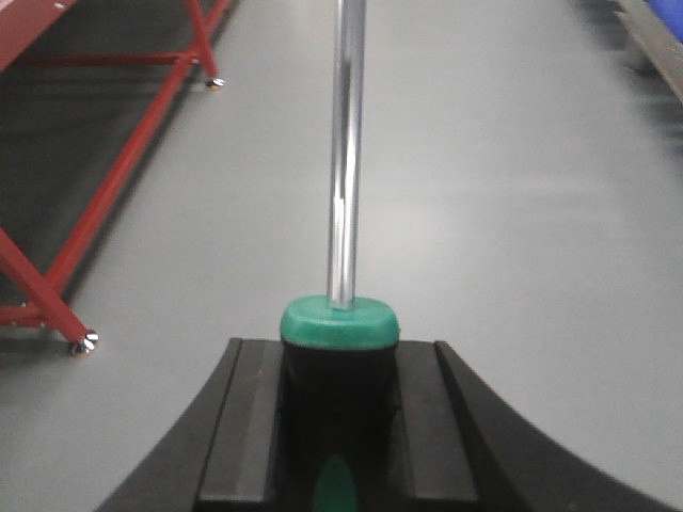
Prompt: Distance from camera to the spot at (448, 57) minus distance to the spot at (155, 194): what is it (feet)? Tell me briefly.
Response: Just about 1.6 ft.

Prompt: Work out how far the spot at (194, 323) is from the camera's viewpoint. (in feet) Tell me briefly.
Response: Its depth is about 4.7 ft.

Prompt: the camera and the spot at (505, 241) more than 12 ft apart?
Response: no

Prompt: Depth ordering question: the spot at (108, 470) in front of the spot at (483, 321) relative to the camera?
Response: yes

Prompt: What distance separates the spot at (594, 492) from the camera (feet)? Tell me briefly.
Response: Its depth is about 0.2 ft.

